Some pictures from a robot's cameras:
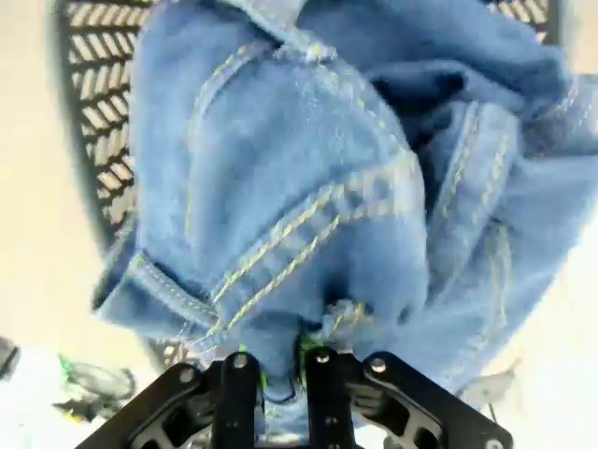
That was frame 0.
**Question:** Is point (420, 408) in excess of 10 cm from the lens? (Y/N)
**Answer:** N

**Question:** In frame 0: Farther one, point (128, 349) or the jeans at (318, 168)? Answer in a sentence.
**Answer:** Point (128, 349) is further away.

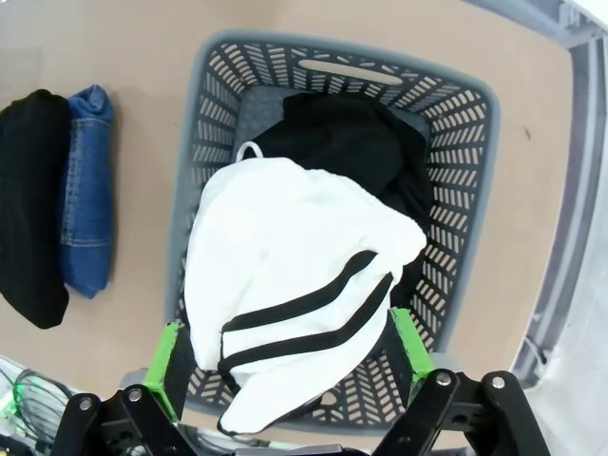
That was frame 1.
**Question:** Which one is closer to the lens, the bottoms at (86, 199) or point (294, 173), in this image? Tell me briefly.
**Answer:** Point (294, 173), it seems.

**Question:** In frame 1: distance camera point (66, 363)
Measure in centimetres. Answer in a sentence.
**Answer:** I'd say 40 cm.

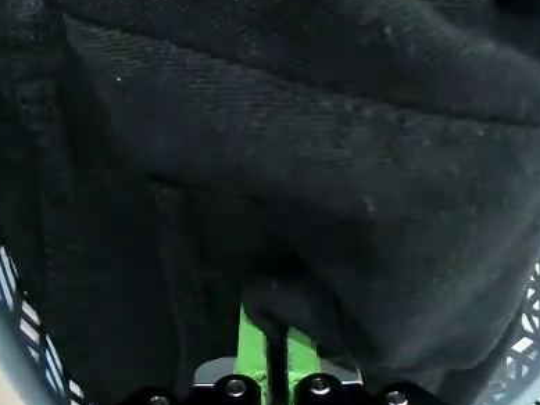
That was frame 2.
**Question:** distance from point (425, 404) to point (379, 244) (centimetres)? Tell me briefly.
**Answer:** Approximately 4 cm.

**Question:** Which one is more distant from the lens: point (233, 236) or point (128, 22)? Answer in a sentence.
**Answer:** That's point (233, 236).

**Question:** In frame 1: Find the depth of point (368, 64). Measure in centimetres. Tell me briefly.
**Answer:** Maybe 23 cm.

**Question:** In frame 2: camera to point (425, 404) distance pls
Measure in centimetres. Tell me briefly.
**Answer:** Approximately 10 cm.

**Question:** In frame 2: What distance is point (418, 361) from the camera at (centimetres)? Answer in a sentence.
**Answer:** Its depth is about 12 cm.

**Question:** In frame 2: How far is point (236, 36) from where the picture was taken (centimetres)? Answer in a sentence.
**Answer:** Point (236, 36) sits about 9 cm away.

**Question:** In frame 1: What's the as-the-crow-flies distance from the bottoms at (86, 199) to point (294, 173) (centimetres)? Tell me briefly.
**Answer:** 22 cm or so.

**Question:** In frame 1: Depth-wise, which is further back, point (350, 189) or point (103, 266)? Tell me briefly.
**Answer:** Looks like point (103, 266).

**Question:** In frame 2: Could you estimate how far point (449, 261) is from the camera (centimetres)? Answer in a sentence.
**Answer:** The depth is 10 cm.

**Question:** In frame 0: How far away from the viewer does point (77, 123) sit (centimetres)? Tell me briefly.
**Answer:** Close to 13 cm.

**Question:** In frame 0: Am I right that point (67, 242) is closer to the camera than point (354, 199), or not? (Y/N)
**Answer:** N

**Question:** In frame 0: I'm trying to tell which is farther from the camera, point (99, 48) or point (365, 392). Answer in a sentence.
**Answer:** Point (99, 48) is more distant.

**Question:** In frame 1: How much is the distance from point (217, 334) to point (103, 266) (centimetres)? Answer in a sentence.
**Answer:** I get 18 cm.

